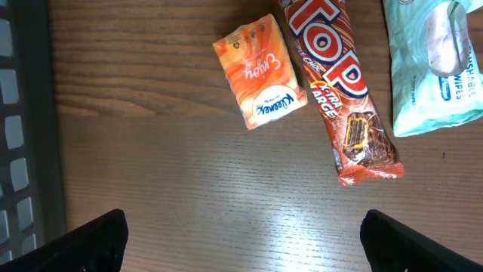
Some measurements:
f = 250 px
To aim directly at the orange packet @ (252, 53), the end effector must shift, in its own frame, up.
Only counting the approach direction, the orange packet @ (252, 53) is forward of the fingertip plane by 12.1 centimetres.
